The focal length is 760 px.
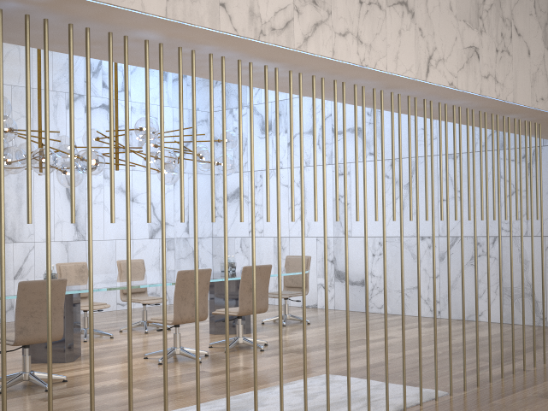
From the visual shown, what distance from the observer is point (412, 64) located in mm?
5570

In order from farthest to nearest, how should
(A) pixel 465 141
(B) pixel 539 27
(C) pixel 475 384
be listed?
(A) pixel 465 141
(B) pixel 539 27
(C) pixel 475 384

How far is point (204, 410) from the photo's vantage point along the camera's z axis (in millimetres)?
5815

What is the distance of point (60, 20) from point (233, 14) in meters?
0.95

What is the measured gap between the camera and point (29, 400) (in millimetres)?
6283

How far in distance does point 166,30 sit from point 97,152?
4.31 metres

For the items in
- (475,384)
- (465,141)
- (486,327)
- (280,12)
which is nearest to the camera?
(280,12)

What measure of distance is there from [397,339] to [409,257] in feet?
8.97

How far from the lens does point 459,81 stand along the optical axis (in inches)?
240

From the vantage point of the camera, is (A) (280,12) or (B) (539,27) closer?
(A) (280,12)

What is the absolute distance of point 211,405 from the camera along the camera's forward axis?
5991 millimetres

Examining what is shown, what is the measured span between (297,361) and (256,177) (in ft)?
21.6

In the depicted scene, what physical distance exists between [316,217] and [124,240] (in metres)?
8.85

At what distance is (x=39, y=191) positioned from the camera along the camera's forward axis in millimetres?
12172

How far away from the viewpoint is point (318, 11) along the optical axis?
4.76 meters

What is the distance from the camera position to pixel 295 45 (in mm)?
4579

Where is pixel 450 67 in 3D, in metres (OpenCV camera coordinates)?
(1.36, -1.07, 5.98)

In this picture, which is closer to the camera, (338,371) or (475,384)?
(475,384)

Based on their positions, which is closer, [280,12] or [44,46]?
[44,46]

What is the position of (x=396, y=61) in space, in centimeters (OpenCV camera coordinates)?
(86, -102, 541)

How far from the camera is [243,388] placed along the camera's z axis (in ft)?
22.1

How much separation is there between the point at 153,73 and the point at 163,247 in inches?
411

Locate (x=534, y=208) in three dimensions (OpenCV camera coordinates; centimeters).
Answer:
(363, 5, 1080)
